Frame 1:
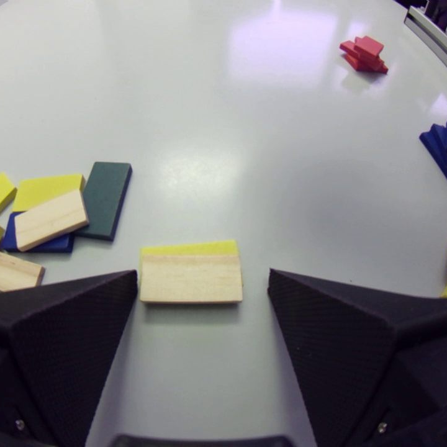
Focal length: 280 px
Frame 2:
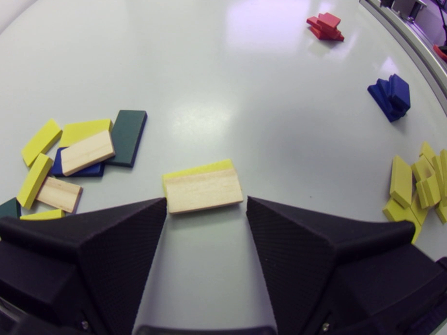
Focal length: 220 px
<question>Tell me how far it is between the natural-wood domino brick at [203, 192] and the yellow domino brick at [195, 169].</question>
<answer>0.014 meters</answer>
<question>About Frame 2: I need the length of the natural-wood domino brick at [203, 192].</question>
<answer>0.042 meters</answer>
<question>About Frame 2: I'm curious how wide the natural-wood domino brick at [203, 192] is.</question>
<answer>0.020 meters</answer>
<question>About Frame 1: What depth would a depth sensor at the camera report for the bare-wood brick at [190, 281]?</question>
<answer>0.113 meters</answer>
